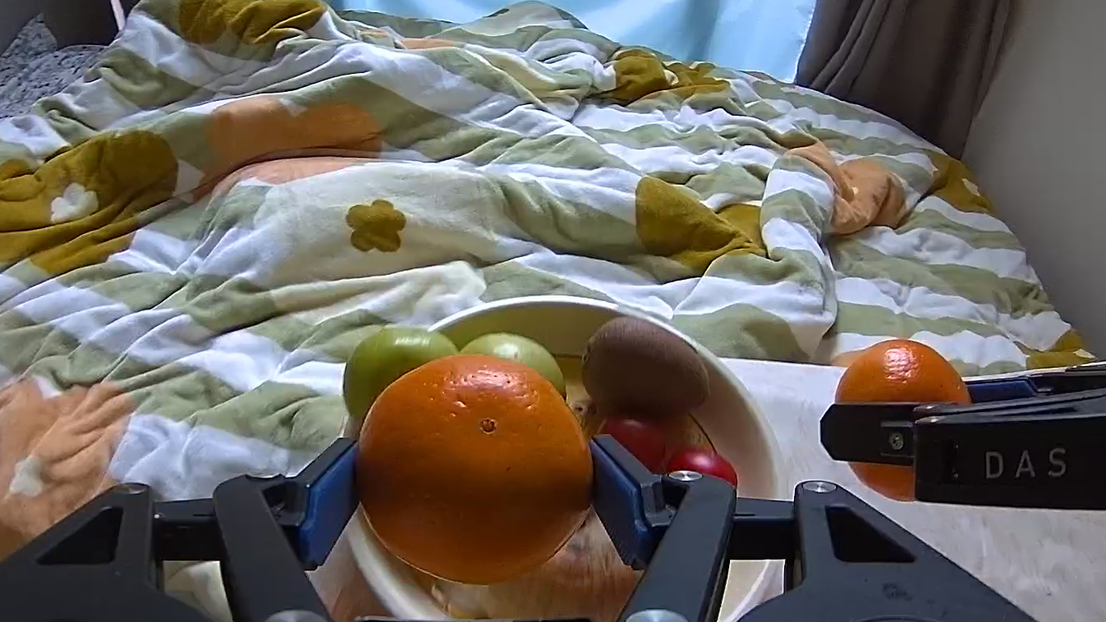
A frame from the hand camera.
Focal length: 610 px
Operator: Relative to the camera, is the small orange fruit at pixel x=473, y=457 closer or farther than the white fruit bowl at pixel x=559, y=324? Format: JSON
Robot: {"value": "closer"}
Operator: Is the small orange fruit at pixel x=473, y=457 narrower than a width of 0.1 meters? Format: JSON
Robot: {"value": true}
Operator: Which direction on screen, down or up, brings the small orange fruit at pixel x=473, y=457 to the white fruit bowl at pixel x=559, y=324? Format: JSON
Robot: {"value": "up"}
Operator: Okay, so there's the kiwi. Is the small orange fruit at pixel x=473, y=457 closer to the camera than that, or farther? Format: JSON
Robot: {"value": "closer"}
